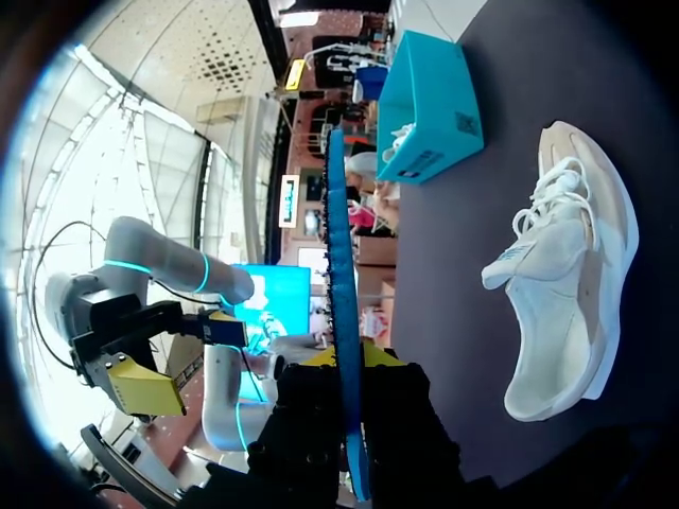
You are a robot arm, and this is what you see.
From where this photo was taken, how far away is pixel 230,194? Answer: ~5.37 metres
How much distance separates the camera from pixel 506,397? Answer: ~0.13 metres
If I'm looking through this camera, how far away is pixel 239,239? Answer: ~5.70 metres
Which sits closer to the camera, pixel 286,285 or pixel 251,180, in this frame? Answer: pixel 286,285
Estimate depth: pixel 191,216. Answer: ~4.53 metres
